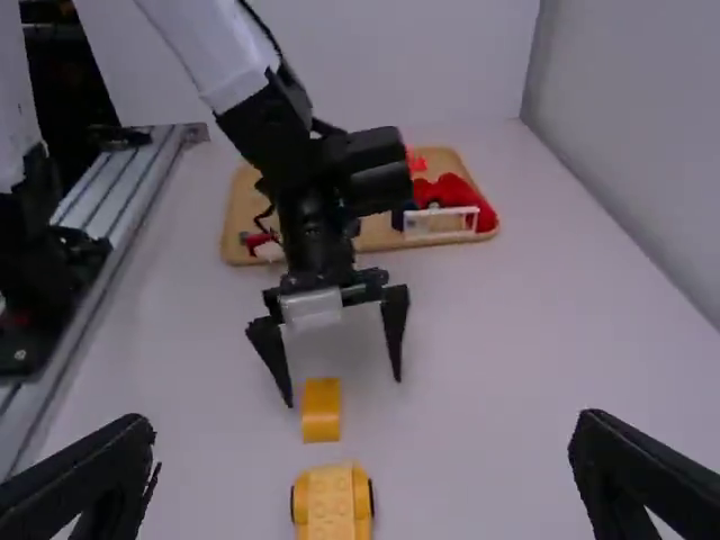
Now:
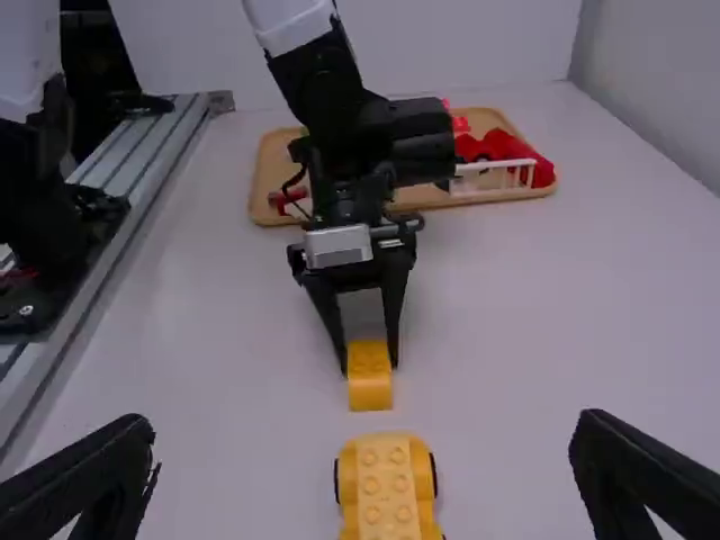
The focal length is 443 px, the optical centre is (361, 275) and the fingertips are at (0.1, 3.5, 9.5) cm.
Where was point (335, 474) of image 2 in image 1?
[291, 498]
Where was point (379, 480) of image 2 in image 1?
[326, 505]
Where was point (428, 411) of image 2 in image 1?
[371, 441]
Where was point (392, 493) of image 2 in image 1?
[335, 516]
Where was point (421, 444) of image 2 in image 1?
[361, 474]
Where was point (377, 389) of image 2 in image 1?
[327, 423]
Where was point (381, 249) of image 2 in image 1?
[348, 295]
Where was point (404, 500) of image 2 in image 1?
[345, 521]
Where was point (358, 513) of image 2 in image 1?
[308, 532]
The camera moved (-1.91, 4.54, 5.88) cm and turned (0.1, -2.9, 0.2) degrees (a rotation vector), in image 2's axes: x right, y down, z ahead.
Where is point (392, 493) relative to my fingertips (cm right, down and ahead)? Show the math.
Same point in image 1: (335, 516)
Lens distortion: small
Corrected for the turn = (335, 516) rotated by (-0.1, 2.9, -0.2) degrees = (358, 517)
Shift in x = 358 − 392 = -34 px
Pixels from centre = 358 − 361 = -3 px
Depth = (focal length × move right − pixels from centre × move ahead) ÷ shift = (443 × (-1.91) − (-3) × 5.88) ÷ (-34) = (-846.13 − (-17.64)) ÷ (-34) = -828.49 ÷ (-34) = 24.4 cm
Right of the camera = (x − centre x) × depth ÷ focal length = (392 − 361) × 24.4 ÷ 443 = 1.7 cm
Down from the camera = (y − centre y) × depth ÷ focal length = (493 − 275) × 24.4 ÷ 443 = 12.0 cm
From the fingertips = (right, down, depth) − fingertips = (1.7, 12.0, 24.4) − (0.1, 3.5, 9.5) = (1.6, 8.5, 14.9) cm
Is that point where the fingertips would close? no
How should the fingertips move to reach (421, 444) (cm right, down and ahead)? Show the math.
Same point in image 1: (361, 474)
Lens distortion: small
Corrected for the turn = (361, 474) rotated by (-0.1, 2.9, -0.2) degrees = (384, 475)
Shift in x = 384 − 421 = -37 px
Pixels from centre = 384 − 361 = 23 px
Depth = (focal length × move right − pixels from centre × move ahead) ÷ shift = (443 × (-1.91) − 23 × 5.88) ÷ (-37) = (-846.13 − 135.24) ÷ (-37) = -981.37 ÷ (-37) = 26.5 cm
Right of the camera = (x − centre x) × depth ÷ focal length = (421 − 361) × 26.5 ÷ 443 = 3.6 cm
Down from the camera = (y − centre y) × depth ÷ focal length = (444 − 275) × 26.5 ÷ 443 = 10.1 cm
From the fingertips = (right, down, depth) − fingertips = (3.6, 10.1, 26.5) − (0.1, 3.5, 9.5) = (3.5, 6.6, 17.0) cm
Is that point where the fingertips would close? no
